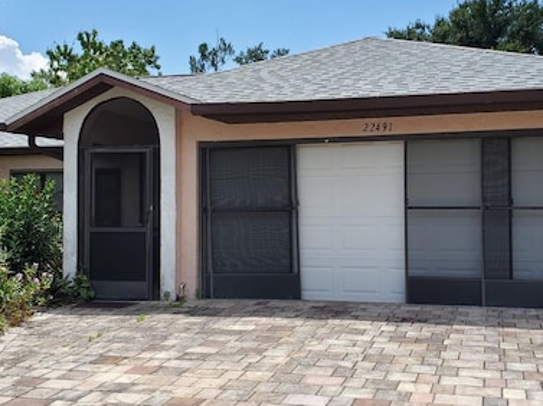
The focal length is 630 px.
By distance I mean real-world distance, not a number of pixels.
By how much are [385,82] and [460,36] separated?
21.0 meters

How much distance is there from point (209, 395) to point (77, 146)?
5.20m

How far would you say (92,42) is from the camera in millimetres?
23196

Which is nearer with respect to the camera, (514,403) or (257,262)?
(514,403)

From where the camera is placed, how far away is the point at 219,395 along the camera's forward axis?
4491 millimetres

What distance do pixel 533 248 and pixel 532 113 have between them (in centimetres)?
160

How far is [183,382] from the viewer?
15.8 ft

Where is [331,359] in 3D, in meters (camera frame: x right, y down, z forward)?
(0.51, 1.32, 5.39)

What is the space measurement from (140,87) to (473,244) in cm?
461

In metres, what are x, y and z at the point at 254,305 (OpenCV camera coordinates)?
(-0.22, 1.28, 7.92)

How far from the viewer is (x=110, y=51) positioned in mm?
23356

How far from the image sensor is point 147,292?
8513mm

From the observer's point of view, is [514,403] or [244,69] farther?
[244,69]

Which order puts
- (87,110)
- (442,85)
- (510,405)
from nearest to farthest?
(510,405) < (442,85) < (87,110)

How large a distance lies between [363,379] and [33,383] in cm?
252

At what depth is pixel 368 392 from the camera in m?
4.49

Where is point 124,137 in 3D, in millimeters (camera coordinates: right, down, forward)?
(-2061, -923, 8825)

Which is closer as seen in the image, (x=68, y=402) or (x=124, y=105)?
(x=68, y=402)

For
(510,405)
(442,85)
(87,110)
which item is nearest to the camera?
(510,405)

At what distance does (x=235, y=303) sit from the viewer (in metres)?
8.13

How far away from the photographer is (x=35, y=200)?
30.3 feet

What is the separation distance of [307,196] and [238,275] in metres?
1.40

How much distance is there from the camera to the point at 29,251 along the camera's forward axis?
8.87 metres
